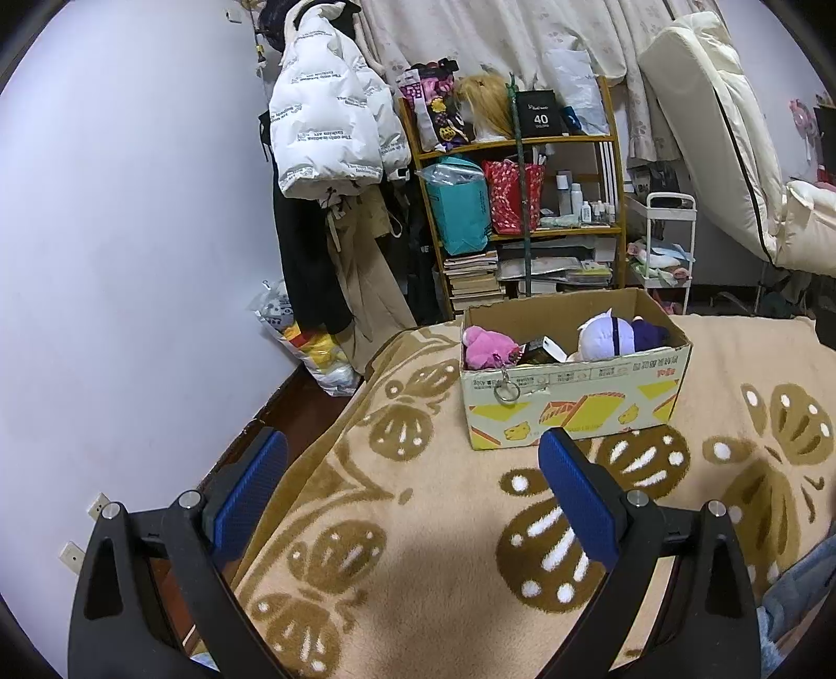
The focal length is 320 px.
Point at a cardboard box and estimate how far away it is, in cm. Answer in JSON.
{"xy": [575, 397], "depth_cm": 27.5}
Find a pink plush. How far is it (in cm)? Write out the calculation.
Pixel: (486, 345)
Opposite edges: (463, 348), (519, 345)
Apparent span = √((519 − 463)² + (348 − 345)²) = 56 px
Real span ≈ 5.4 cm
Distance from the camera = focal length × real span / apparent span = 320 × 5.4 / 56 = 30.9 cm
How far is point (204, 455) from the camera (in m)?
0.85
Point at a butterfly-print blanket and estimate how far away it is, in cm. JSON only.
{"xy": [418, 523], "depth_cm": 28.5}
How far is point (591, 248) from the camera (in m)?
1.03
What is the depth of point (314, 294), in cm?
99.0
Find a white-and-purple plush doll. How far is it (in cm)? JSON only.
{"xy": [609, 337], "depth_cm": 28.8}
